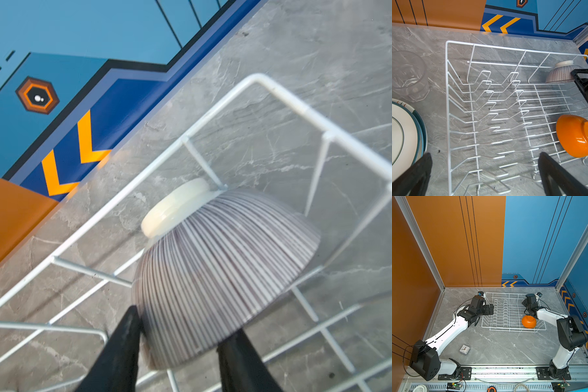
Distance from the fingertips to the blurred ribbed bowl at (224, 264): 3.5 cm.
